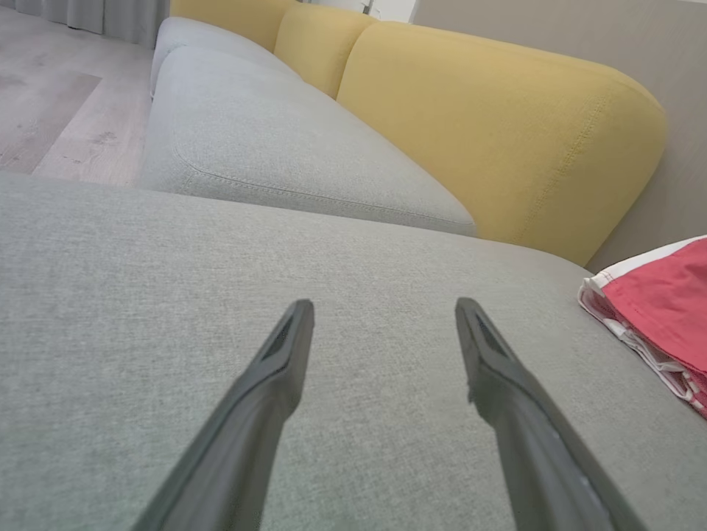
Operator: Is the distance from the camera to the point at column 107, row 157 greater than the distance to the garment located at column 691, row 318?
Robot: yes
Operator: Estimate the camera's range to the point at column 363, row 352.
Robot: Approximately 18.9 cm.
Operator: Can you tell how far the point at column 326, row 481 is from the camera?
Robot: 12.8 cm, roughly.
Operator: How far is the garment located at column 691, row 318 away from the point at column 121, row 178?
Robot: Just about 124.2 cm.
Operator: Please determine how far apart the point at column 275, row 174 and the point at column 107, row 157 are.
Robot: ~90.4 cm
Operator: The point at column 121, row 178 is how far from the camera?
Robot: It's 104.5 cm away.
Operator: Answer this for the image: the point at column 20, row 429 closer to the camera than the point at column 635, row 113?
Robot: yes
